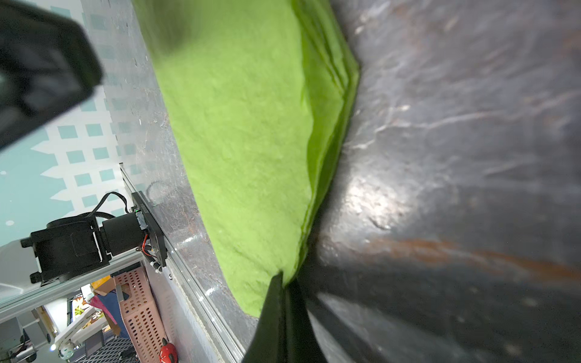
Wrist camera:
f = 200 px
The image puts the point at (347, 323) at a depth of 8 centimetres.
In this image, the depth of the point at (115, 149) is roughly 59 centimetres.
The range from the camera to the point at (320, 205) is 7 centimetres.
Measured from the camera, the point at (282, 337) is 7 centimetres away.
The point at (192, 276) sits 24 centimetres from the camera.
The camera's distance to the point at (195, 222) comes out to 19 centimetres.
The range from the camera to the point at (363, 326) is 7 centimetres.
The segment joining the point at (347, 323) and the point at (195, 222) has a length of 15 centimetres.
